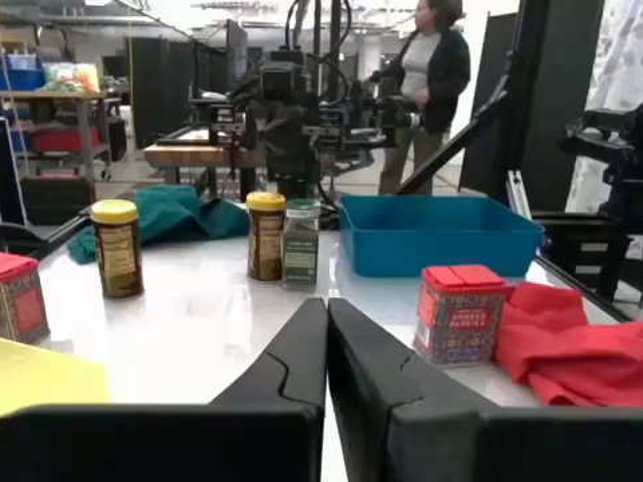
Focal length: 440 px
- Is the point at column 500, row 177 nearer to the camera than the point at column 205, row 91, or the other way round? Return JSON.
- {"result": "point at column 500, row 177"}
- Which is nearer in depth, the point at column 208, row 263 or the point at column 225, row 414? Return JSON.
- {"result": "point at column 225, row 414"}
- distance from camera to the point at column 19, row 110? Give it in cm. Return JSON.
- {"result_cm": 436}
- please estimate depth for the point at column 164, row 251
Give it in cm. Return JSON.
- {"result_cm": 66}
